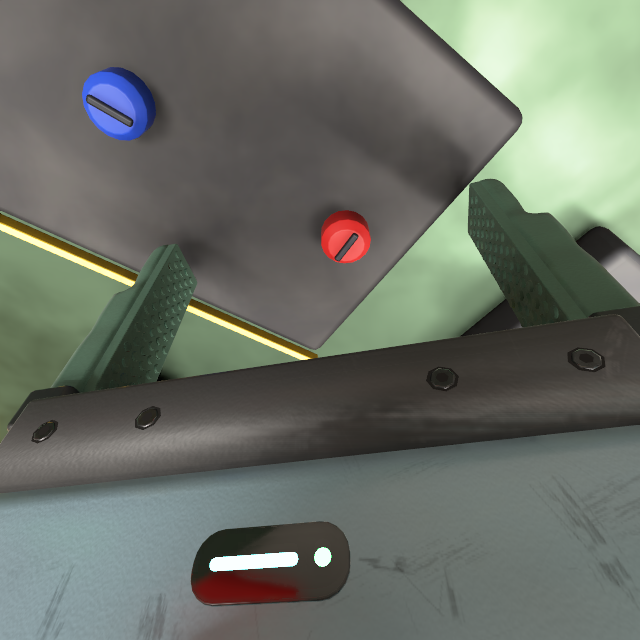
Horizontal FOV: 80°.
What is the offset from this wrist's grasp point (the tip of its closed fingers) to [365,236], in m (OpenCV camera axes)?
(0.018, -0.001, 0.001)

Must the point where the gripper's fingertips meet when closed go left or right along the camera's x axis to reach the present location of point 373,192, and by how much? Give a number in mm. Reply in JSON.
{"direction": "right", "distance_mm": 21}

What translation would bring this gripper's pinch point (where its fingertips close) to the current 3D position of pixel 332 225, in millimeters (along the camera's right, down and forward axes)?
(5, -4, -1)

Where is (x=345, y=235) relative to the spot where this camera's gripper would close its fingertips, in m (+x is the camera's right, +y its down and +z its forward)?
(0.010, -0.001, -0.001)

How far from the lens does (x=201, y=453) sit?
5.9cm

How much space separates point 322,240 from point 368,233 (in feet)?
0.06

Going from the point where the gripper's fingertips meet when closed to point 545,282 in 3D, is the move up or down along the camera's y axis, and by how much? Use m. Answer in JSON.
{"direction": "down", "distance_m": 0.023}

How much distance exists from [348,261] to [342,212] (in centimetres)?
2.0

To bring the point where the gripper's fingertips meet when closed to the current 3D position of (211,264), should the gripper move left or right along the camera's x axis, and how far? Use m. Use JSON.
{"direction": "left", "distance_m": 0.049}

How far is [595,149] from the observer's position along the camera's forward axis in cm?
15.6

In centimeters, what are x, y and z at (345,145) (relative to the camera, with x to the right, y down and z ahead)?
(0.9, -6.3, 13.7)

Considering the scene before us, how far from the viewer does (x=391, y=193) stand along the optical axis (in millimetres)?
149

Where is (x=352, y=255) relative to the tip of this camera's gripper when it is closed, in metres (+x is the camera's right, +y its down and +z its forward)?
(0.013, 0.006, 0.005)

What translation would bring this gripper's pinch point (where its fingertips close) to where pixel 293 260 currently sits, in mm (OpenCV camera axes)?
(-12, 6, 20)

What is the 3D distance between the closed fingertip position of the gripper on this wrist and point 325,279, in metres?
0.03

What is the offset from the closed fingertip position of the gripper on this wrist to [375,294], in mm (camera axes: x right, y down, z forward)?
(30, 18, 57)

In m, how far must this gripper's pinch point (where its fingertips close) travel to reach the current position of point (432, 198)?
0.05

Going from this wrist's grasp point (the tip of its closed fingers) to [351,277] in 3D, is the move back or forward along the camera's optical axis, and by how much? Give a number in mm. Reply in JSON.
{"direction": "forward", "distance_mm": 26}

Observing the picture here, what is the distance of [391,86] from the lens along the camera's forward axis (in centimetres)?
12.5

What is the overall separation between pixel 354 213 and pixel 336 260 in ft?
0.07
